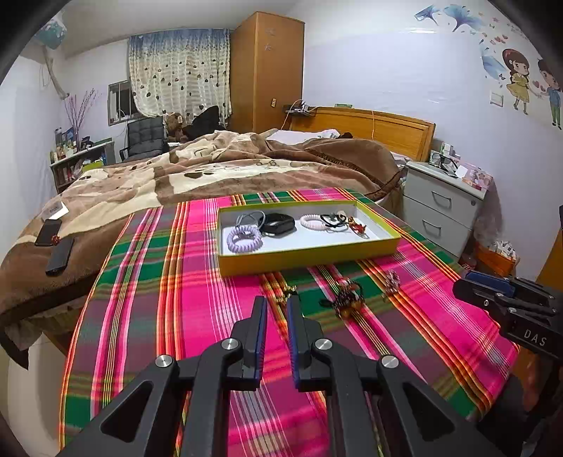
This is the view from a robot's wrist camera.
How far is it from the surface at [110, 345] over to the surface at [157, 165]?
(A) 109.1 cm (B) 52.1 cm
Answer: (A)
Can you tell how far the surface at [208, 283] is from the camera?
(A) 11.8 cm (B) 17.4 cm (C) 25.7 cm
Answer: (C)
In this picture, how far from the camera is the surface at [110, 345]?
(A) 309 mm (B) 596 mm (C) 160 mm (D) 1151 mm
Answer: (C)
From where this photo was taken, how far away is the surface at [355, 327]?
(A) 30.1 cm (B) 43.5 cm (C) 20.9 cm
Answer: (C)
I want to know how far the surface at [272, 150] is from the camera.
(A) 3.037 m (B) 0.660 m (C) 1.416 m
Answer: (C)
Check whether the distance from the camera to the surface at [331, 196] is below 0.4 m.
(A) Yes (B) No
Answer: (B)
